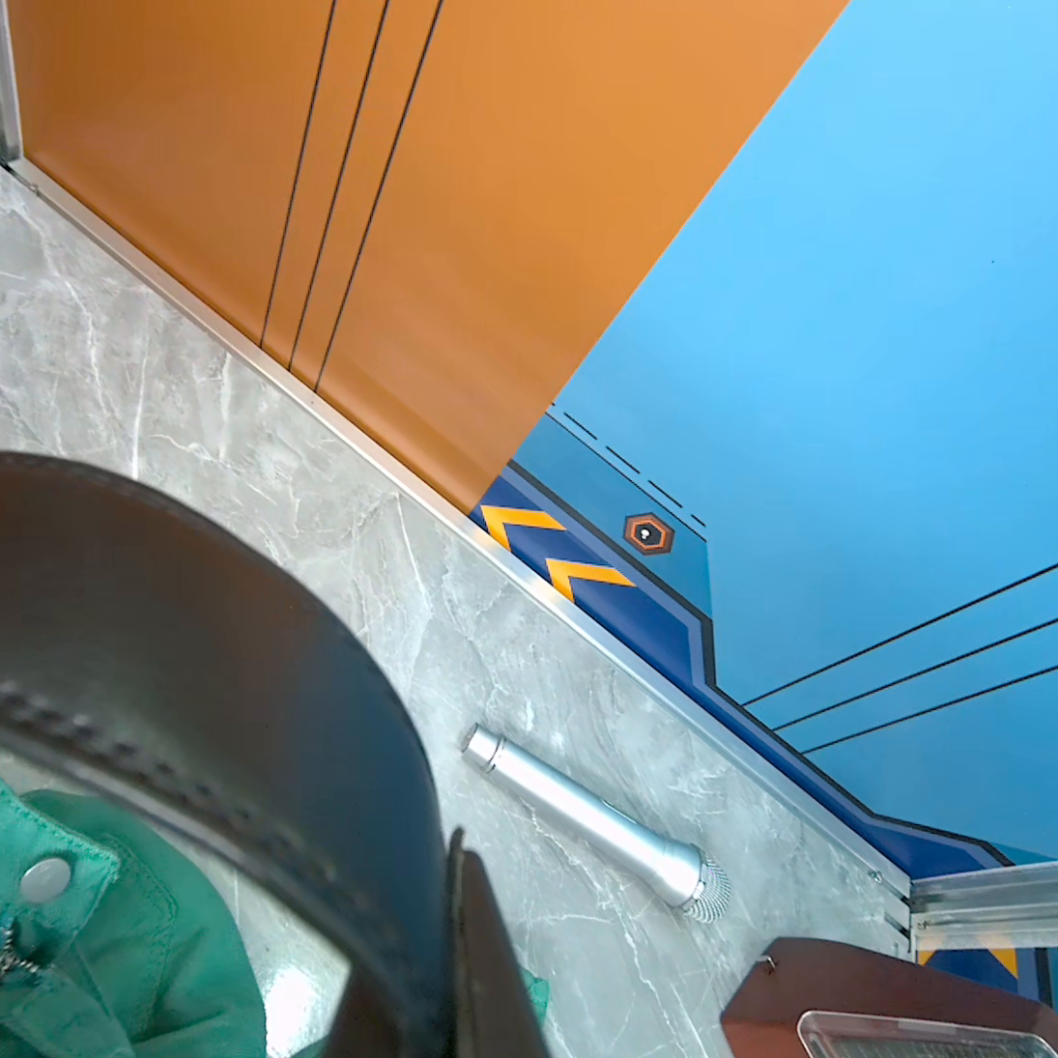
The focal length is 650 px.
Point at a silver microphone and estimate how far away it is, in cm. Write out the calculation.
Position in the image: (671, 864)
Opposite edges: (476, 727), (727, 907)
Size in the image = sqrt((727 - 476)^2 + (907 - 727)^2) = 309 px
Actual size: about 24.7 cm
Depth = focal length * actual size / size in the image = 650 * 24.7 / 309 = 52.0 cm
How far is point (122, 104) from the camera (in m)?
0.588
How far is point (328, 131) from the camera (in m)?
0.503
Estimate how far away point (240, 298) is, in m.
0.660
